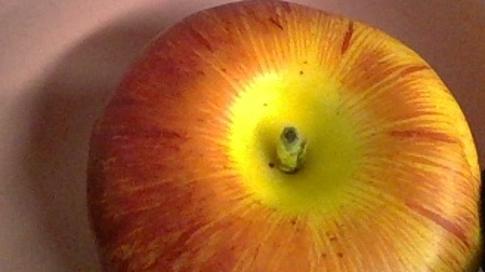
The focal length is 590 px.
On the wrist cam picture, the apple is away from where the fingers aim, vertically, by 0.8 cm up.
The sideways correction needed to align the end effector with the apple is 1.0 cm right.
